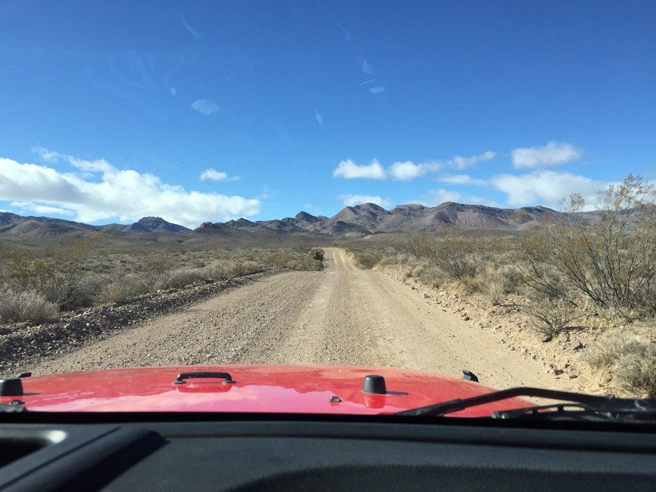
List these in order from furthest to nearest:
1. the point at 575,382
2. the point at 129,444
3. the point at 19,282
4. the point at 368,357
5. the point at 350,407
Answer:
the point at 19,282, the point at 368,357, the point at 575,382, the point at 350,407, the point at 129,444

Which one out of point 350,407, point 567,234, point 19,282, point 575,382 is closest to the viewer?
point 350,407

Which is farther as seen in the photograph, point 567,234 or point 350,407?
point 567,234

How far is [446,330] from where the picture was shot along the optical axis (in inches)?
387

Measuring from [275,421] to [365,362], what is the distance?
5.65 meters

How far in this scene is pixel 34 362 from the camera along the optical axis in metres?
7.09

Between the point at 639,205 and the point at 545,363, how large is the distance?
14.0 feet

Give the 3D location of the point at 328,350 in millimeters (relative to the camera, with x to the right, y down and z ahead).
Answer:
(19, 2047, 8273)

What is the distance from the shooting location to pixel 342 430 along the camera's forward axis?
193cm

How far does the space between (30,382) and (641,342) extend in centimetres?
747

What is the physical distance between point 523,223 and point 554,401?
6632mm

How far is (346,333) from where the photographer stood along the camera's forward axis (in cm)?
973

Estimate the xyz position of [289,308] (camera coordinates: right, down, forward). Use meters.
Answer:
(-1.19, 1.95, 13.11)

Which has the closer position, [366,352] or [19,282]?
[366,352]

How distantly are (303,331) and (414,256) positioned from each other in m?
20.3

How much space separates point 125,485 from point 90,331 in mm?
9008

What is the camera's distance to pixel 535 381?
639 cm

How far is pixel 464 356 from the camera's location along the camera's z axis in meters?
7.75

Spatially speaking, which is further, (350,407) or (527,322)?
(527,322)

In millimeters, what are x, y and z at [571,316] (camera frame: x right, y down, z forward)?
(5131, 1477, 8859)

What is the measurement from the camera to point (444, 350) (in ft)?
27.0

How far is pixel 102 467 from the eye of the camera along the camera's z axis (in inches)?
59.3

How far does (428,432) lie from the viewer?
1877 mm
